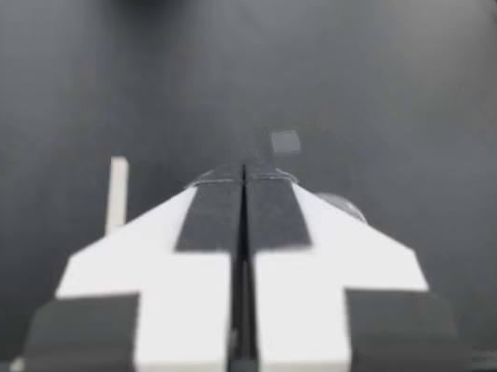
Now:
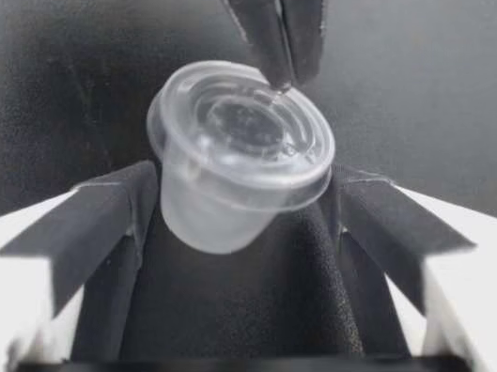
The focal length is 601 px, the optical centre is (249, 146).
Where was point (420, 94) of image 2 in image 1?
[417, 224]
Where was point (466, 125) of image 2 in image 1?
[443, 240]
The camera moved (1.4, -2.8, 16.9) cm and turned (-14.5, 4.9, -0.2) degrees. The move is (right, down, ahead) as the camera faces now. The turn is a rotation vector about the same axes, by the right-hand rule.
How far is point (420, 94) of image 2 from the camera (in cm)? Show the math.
Same point in image 1: (417, 224)
Lens distortion: small
With the camera's turn undone = (417, 224) rotated by (14.5, -4.9, 0.2) degrees = (362, 71)
Shift in x = 362 - 420 = -58 px
Pixels from centre = 362 - 249 = 113 px
Depth = (focal length · move right - pixels from centre · move ahead) / shift = (601 · 1.4 - 113 · 16.9) / (-58) = (841.4 - 1909.7) / (-58) = -1068.3 / (-58) = 18.4 cm
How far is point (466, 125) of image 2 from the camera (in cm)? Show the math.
Same point in image 1: (443, 240)
Lens distortion: small
With the camera's turn undone = (443, 240) rotated by (14.5, -4.9, 0.2) degrees = (386, 87)
Shift in x = 386 - 466 = -80 px
Pixels from centre = 386 - 249 = 137 px
Depth = (focal length · move right - pixels from centre · move ahead) / shift = (601 · 1.4 - 137 · 16.9) / (-80) = (841.4 - 2315.3) / (-80) = -1473.9 / (-80) = 18.4 cm
